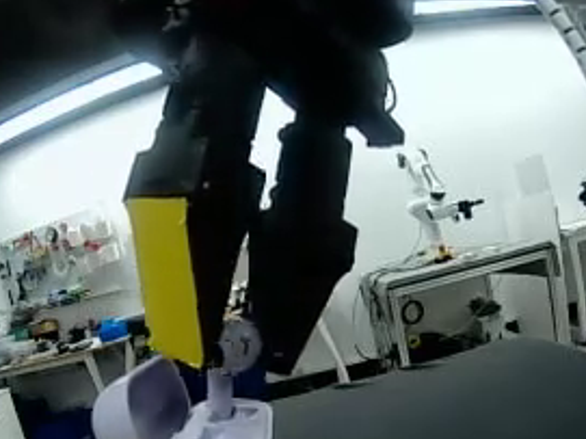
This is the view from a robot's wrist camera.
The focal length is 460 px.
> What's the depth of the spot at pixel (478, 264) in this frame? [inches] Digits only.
86.6
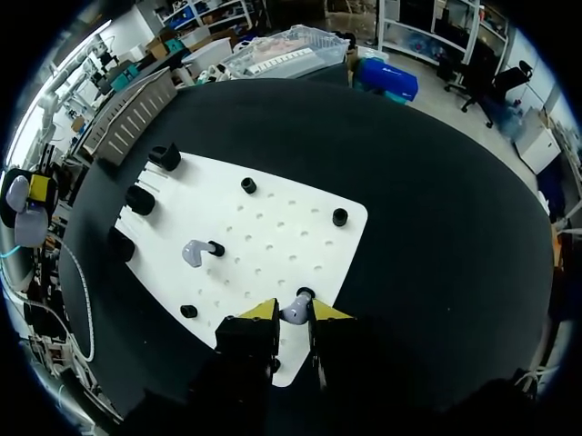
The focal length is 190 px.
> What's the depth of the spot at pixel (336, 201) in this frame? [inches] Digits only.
5.8
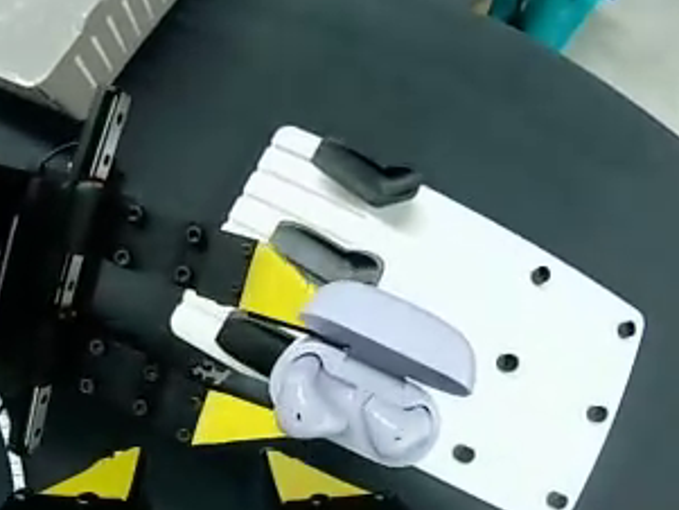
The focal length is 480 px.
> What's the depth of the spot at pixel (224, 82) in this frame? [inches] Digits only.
13.3
